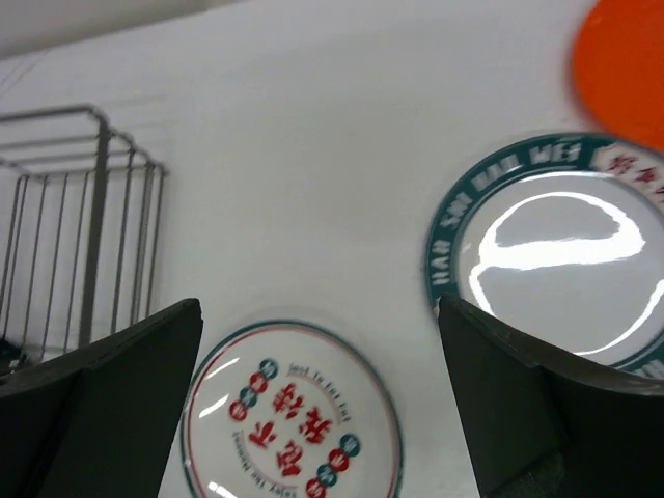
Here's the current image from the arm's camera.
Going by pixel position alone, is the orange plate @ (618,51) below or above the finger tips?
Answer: above
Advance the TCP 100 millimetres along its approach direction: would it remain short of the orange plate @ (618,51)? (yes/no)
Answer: yes
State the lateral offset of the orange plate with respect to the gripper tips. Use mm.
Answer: right: 224 millimetres
